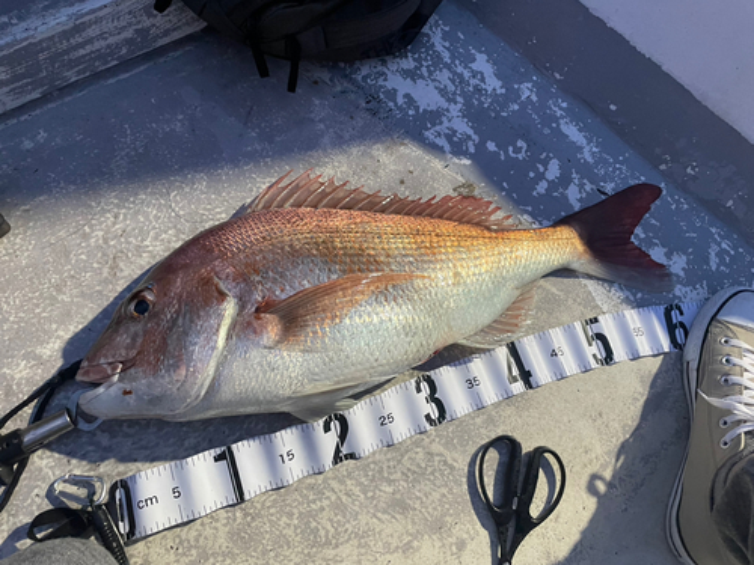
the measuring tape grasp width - 5 cm
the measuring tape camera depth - 60 cm
